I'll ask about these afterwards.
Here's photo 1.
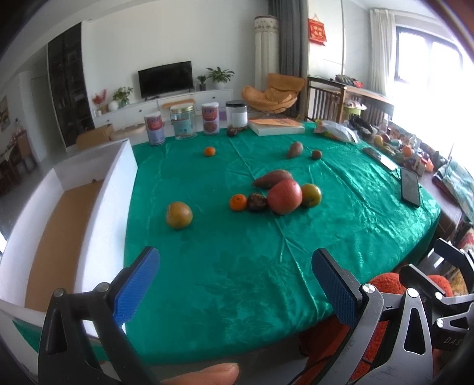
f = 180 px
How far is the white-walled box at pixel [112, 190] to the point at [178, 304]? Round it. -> 22 centimeters
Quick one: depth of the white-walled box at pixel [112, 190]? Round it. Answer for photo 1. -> 28 centimeters
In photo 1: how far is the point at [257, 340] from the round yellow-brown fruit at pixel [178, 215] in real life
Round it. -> 22 centimeters
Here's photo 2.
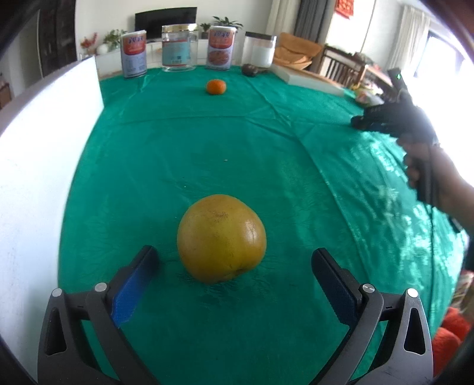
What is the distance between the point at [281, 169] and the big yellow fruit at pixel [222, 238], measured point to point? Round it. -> 12 centimeters
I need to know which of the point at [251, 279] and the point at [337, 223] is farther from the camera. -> The point at [337, 223]
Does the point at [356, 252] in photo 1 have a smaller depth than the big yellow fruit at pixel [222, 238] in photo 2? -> No
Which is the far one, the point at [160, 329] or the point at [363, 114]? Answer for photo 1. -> The point at [363, 114]
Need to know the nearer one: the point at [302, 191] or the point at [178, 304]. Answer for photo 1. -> The point at [178, 304]
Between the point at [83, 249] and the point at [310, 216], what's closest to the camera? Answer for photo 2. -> The point at [83, 249]
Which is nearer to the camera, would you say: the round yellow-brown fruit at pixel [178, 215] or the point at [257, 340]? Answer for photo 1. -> The point at [257, 340]
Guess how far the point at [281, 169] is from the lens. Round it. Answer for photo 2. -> 18 centimeters
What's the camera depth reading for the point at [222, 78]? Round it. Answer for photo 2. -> 33 centimeters
